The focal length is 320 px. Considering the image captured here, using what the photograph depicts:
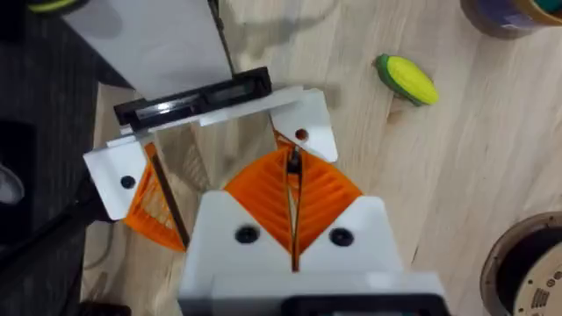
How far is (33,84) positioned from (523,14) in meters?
1.425

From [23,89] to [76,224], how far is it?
44.92 inches

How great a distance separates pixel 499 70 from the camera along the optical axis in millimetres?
416

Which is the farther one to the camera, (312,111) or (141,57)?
(312,111)

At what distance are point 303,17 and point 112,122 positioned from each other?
10.35 inches

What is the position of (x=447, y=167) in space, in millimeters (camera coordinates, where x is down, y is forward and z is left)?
(18, 437, -221)

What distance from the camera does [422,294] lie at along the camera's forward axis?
99 millimetres

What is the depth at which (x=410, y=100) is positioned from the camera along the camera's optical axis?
1.347 ft

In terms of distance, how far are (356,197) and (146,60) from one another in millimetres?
126

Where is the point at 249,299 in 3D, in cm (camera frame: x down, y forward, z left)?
(4.7, 10.3, 1.1)

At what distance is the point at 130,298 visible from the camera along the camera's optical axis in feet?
1.448

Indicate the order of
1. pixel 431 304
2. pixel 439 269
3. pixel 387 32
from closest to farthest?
pixel 431 304
pixel 387 32
pixel 439 269

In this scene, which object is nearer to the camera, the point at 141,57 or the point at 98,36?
the point at 98,36

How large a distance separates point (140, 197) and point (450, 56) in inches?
15.42

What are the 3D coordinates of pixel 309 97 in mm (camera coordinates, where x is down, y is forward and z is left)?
(-39, 224, -17)

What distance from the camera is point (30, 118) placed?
1183 mm

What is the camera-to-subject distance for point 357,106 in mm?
411

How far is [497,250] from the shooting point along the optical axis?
1.524 feet

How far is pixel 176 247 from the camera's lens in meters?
0.250

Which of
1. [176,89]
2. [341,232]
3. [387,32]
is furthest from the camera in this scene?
[387,32]

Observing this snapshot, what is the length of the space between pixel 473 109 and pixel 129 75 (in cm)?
41.9

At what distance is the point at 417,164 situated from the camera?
43.3cm

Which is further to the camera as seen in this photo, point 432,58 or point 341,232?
point 432,58
